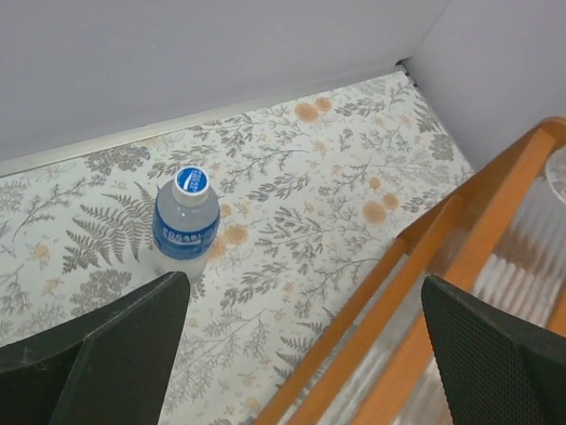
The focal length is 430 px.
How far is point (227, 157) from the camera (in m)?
0.620
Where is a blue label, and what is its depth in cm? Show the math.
Pixel: (176, 243)
Opposite edges: (152, 226), (212, 241)
Span in pixels = √((212 − 152)² + (241 − 226)²) = 62 px
Real span ≈ 5.8 cm
Distance from the camera = focal length × real span / span in pixels = 430 × 5.8 / 62 = 40.2 cm
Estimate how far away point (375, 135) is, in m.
0.734
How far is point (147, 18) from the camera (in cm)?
46.2
